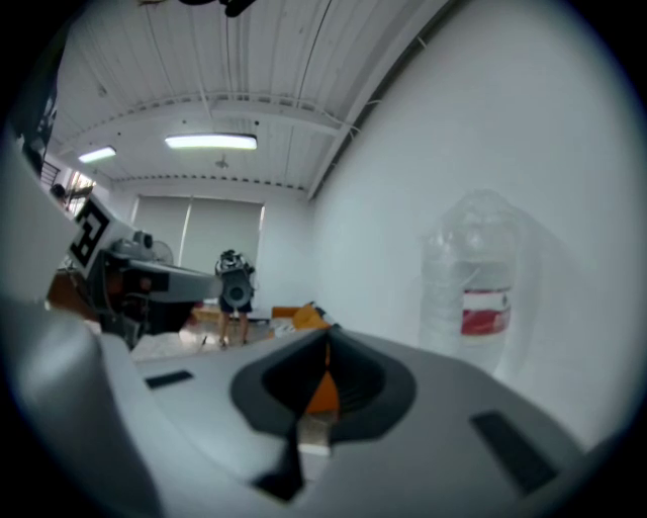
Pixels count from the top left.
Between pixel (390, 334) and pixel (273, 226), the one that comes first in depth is pixel (390, 334).
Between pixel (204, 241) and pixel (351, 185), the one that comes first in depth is pixel (351, 185).
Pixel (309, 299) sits 289 centimeters from the camera.
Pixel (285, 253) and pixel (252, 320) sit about 149 centimeters from each other.
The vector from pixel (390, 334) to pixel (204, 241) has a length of 347 centimeters.
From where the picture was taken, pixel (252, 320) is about 264 centimeters away.
